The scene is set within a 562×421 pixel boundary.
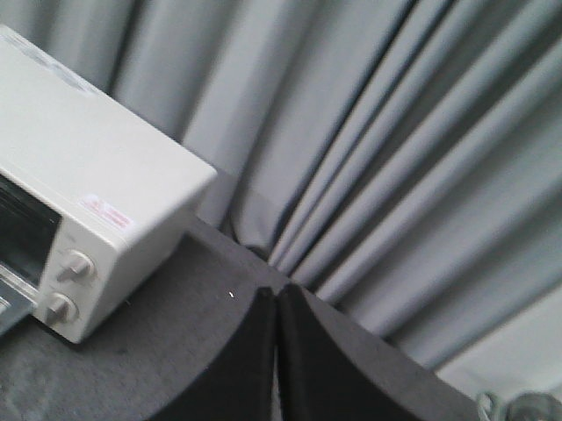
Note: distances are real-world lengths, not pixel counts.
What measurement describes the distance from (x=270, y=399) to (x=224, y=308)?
0.632 meters

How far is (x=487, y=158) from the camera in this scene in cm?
64.2

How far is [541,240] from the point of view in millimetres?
662

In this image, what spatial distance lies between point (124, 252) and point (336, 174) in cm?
39.5

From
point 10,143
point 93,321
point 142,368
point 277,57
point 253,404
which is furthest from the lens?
point 277,57

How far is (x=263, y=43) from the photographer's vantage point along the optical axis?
2.026 feet

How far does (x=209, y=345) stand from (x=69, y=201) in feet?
1.002

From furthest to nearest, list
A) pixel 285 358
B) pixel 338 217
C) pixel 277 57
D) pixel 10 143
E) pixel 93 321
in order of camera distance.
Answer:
pixel 338 217 → pixel 277 57 → pixel 93 321 → pixel 10 143 → pixel 285 358

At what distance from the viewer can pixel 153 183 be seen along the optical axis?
1.612 ft

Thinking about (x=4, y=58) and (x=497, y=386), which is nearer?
(x=4, y=58)

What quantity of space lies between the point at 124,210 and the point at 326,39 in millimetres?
389

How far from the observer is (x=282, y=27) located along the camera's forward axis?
1.995ft

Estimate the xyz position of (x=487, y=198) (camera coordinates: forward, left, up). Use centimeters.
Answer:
(65.7, -30.9, 0.4)

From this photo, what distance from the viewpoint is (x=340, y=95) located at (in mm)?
656

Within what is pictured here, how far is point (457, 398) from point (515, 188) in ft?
1.332

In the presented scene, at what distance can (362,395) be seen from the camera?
0.215 feet

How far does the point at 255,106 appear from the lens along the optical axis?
67.7 cm

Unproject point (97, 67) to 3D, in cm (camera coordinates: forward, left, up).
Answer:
(72.6, 31.2, 22.5)

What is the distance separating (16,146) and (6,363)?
23.9cm

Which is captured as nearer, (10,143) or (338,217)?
(10,143)

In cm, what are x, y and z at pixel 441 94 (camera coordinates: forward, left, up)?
(62.5, -22.7, 15.5)

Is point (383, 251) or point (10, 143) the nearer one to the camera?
point (10, 143)

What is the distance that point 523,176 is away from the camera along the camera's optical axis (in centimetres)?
62.8
